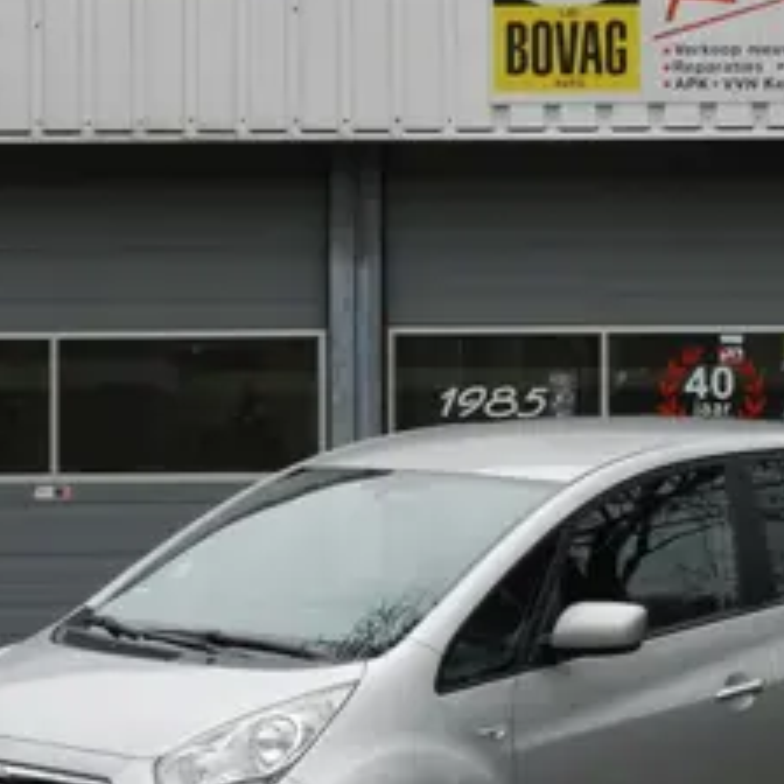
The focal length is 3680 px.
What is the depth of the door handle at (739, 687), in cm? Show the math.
Endpoints: (715, 693), (763, 689)
Actual size: about 13.6 cm
Size in pixels = sqrt((763 - 715)^2 + (693 - 689)^2) = 48 px
Depth = focal length * actual size / size in pixels = 3680 * 13.6 / 48 = 1042.7 cm
